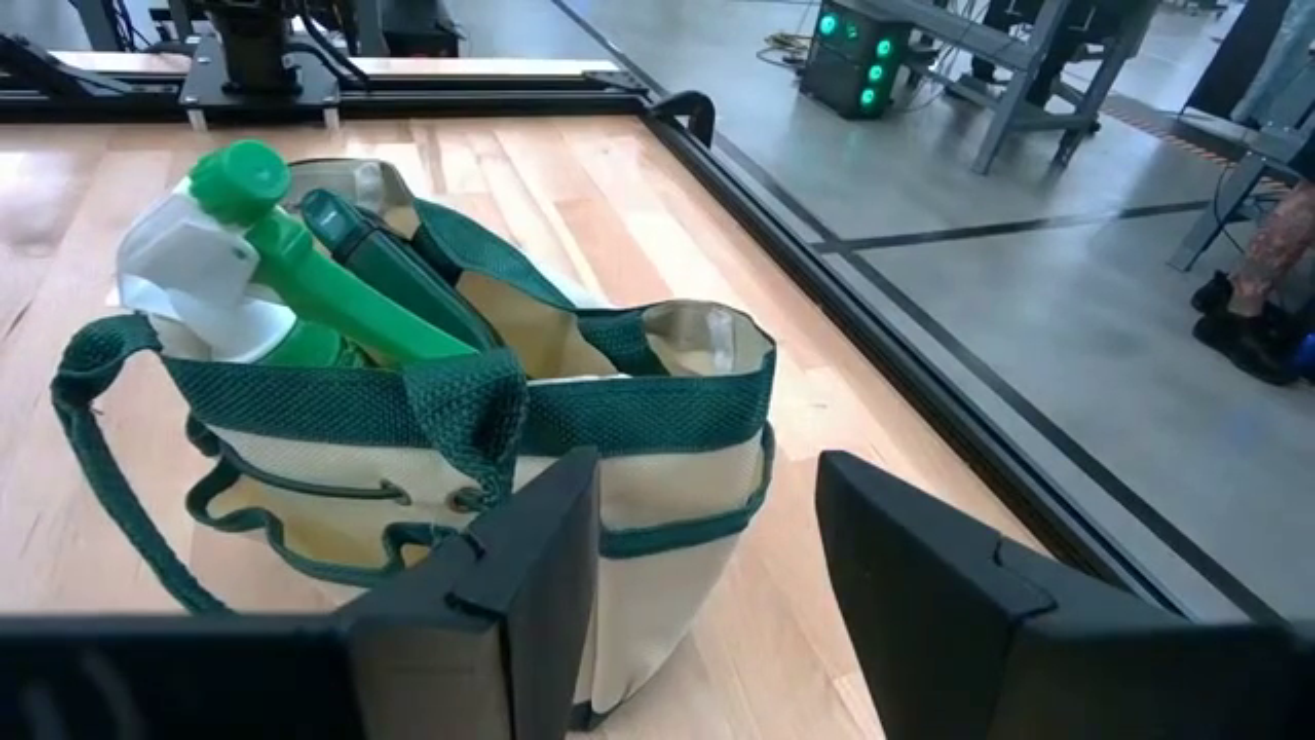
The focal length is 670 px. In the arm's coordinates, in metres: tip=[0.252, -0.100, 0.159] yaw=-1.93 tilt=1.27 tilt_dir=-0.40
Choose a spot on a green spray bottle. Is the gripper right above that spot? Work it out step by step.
Green spray bottle: pixel (257, 237)
Spot straight below the gripper: below the image
Gap right in the image ~ -0.101 m
Gap up in the image ~ 0.060 m
Image right, in the arm's axes = (cos(yaw), sin(yaw)) = (cos(-1.93), sin(-1.93)) = (-0.352, -0.936)
Image up, in the arm's axes = (-sin(yaw), cos(yaw)) = (0.936, -0.352)
Move = gap right * image right + gap up * image up = -0.101 * (-0.352, -0.936) + 0.060 * (0.936, -0.352) = (0.092, 0.073) m
Goal = tip + move = (0.252, -0.100) + (0.092, 0.073) = (0.344, -0.027) m
Length of the move = sqrt(0.092**2 + 0.073**2) = 0.117 m
Lined up (within 0.02 m)? 0.117 >= 0.02, so no
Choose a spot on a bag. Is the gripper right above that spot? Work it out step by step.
Bag: pixel (709, 494)
Spot straight below the gripper: below the image
Gap right in the image ~ 0.011 m
Gap up in the image ~ 0.052 m
Image right, in the arm's axes = (cos(yaw), sin(yaw)) = (cos(-1.93), sin(-1.93)) = (-0.352, -0.936)
Image up, in the arm's axes = (-sin(yaw), cos(yaw)) = (0.936, -0.352)
Move = gap right * image right + gap up * image up = 0.011 * (-0.352, -0.936) + 0.052 * (0.936, -0.352) = (0.045, -0.029) m
Goal = tip + move = (0.252, -0.100) + (0.045, -0.029) = (0.297, -0.129) m
Length of the move = sqrt(0.045**2 + (-0.029)**2) = 0.054 m
Lined up (within 0.02 m)? 0.054 >= 0.02, so no
